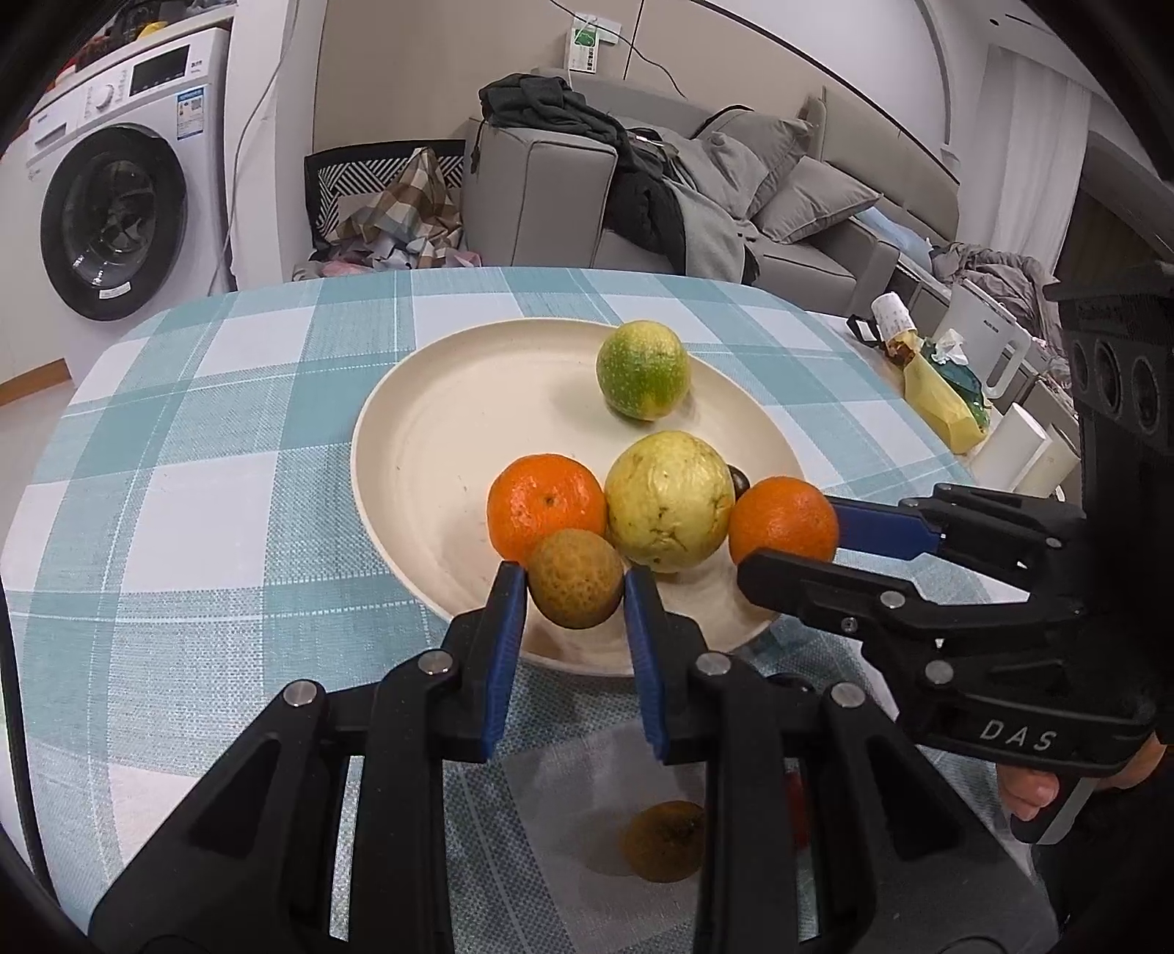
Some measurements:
Q: How wide is the green citrus at [642, 365] from the gripper's point of view?
A: 4.5 cm
Q: How far does the orange at [540, 494] sit from the small tan round fruit at [572, 568]?
A: 3.4 cm
